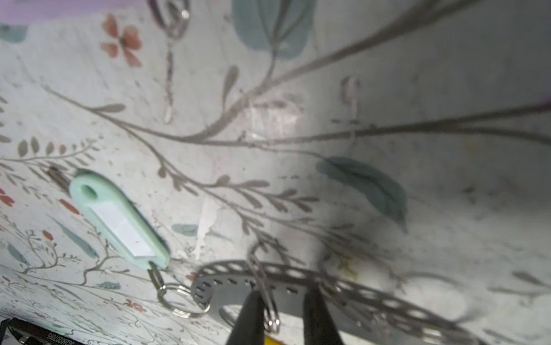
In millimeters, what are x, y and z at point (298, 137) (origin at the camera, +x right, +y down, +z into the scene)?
(5, -7, 64)

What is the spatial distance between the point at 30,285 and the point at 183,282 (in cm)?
20.3

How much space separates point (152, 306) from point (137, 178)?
0.117 meters

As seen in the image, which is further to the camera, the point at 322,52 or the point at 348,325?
the point at 348,325

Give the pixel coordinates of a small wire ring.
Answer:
(266, 293)

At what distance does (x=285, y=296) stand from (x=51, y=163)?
0.096 meters

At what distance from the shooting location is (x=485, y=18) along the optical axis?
0.038m

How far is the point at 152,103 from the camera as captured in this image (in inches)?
2.80

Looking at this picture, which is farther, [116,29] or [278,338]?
[278,338]

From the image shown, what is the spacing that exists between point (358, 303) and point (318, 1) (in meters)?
0.091

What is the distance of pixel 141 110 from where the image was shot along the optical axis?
7.4 centimetres

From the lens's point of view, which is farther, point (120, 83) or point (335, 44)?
point (120, 83)

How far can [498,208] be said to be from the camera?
2.35 inches

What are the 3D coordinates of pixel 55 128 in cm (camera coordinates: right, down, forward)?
(-6.8, -1.3, 9.1)

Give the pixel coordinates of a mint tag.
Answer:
(118, 222)

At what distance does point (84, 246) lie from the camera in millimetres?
154

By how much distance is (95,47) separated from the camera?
2.54 inches

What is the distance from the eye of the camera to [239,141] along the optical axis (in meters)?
0.070

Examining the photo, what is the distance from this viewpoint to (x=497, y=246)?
67 millimetres
